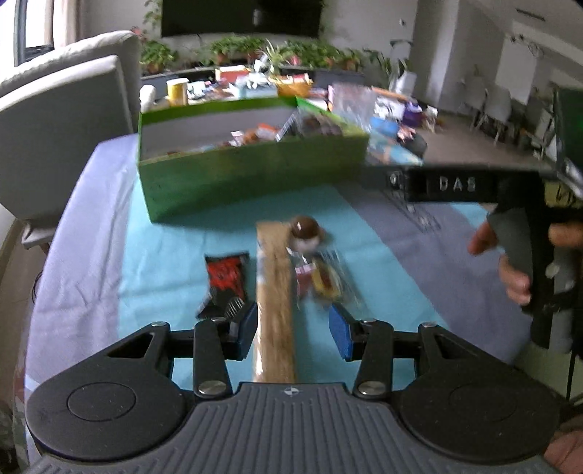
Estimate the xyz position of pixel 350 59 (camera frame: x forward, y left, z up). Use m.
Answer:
(2.486, -0.660, 2.061)

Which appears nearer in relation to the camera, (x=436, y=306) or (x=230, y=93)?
(x=436, y=306)

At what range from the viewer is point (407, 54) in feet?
9.106

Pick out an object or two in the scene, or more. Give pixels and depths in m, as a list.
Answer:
- long tan packet (274, 291): 0.197 m
- brown round snack (306, 227): 0.258 m
- green box (251, 172): 0.282 m
- red-black packet (226, 276): 0.204 m

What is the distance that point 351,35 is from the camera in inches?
95.46

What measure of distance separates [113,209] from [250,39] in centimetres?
260.0

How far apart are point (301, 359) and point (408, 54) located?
13.227ft

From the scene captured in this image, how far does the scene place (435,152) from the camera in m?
2.129

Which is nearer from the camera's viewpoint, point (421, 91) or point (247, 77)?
point (247, 77)

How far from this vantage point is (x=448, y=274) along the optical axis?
24.6cm

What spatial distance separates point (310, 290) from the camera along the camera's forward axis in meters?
0.206

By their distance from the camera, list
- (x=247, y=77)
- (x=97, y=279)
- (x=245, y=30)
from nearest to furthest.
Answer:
(x=97, y=279)
(x=247, y=77)
(x=245, y=30)

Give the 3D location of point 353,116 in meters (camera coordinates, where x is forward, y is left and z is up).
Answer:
(0.450, -0.113, 0.233)

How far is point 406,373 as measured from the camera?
0.168 metres

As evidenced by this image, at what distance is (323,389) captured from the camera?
6.0 centimetres

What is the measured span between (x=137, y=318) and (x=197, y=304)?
0.164 ft

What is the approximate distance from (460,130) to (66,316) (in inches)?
168.86

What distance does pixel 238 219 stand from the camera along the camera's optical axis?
0.279m
